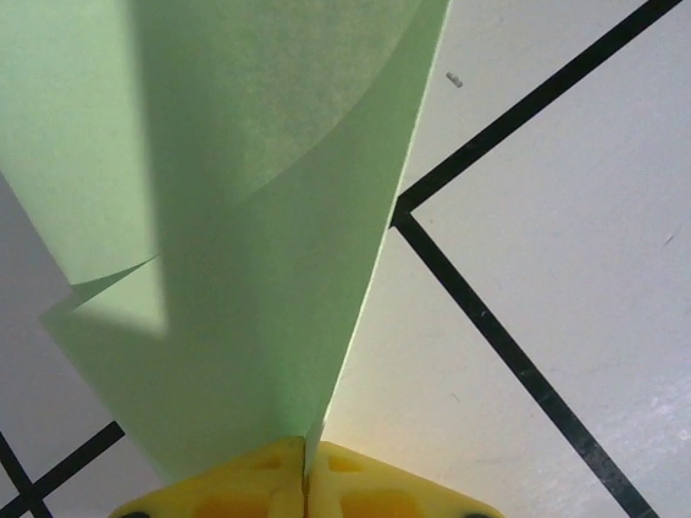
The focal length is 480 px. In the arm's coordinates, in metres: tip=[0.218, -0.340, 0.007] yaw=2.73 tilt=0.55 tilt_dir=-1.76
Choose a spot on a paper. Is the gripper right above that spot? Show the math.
Paper: pixel (200, 149)
Spot straight below the gripper: (306, 460)
Offset right in the picture ≈ -0.022 m
Offset up in the picture ≈ 0.062 m
Picture right, in the arm's axes = (cos(yaw), sin(yaw)) = (cos(2.73), sin(2.73)) = (-0.916, 0.400)
Picture up, in the arm's axes = (-sin(yaw), cos(yaw)) = (-0.400, -0.916)
Move = offset right × picture right + offset up × picture up = -0.022 × (-0.916, 0.400) + 0.062 × (-0.400, -0.916) = (-0.005, -0.066) m
Goal = tip + move = (0.218, -0.340) + (-0.005, -0.066) = (0.213, -0.406) m
Distance to move = √((-0.005)² + (-0.066)²) = 0.066 m
Lined up (within 0.02 m)? 0.066 ≥ 0.02, so no
